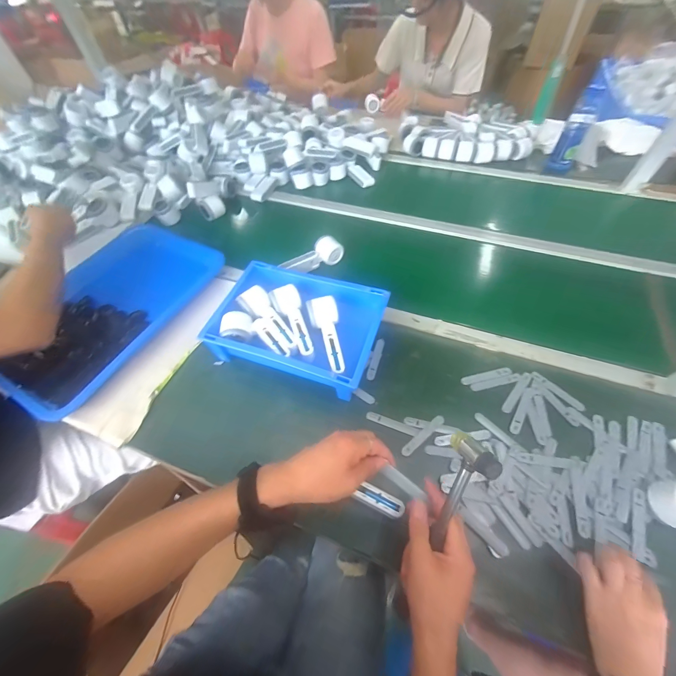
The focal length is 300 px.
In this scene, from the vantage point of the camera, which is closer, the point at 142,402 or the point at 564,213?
the point at 142,402

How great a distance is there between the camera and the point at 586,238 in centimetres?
106.3

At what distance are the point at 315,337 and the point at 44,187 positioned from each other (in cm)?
86.8

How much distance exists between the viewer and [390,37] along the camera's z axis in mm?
1280

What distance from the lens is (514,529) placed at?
43.1 cm

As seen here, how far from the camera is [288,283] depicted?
60.7 centimetres

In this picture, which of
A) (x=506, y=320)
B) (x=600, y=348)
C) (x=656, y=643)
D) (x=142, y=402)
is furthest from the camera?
(x=506, y=320)

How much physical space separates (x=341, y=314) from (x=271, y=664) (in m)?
0.560

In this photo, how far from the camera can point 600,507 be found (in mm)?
436

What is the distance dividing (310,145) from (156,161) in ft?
1.557

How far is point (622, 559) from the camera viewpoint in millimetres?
353

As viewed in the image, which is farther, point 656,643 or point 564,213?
point 564,213

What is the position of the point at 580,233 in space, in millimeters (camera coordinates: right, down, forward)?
(846, -365, 1052)

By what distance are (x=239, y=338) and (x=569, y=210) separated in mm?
1161

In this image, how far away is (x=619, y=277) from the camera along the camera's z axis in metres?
0.797

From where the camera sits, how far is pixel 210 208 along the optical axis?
0.838 meters

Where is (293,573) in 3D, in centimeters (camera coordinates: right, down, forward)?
(-7.9, 41.3, 53.0)

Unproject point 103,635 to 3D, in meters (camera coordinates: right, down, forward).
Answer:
(-0.553, 0.703, 0.714)

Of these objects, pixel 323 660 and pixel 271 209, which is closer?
pixel 323 660

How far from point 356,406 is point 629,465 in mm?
432

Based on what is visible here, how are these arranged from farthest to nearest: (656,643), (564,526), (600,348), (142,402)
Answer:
1. (600,348)
2. (142,402)
3. (564,526)
4. (656,643)

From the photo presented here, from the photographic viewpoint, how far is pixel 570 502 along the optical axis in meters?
0.442

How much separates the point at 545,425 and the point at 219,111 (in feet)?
4.376
